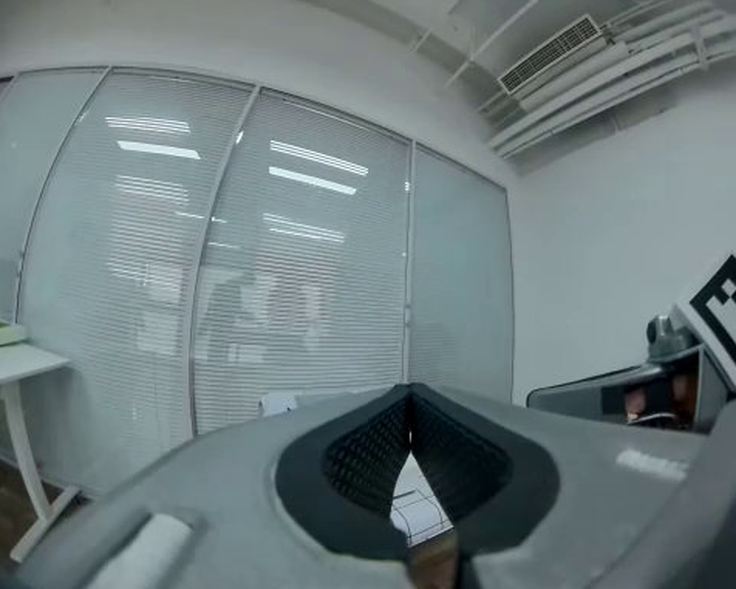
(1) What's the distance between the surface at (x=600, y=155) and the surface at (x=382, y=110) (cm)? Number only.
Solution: 176.3
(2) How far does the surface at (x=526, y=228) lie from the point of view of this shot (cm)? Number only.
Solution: 170.2
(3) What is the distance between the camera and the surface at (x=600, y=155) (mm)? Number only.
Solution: 1069
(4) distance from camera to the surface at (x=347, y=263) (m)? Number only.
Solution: 1.218
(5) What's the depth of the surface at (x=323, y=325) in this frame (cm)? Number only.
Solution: 116.0
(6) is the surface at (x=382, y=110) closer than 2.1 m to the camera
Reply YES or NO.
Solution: YES
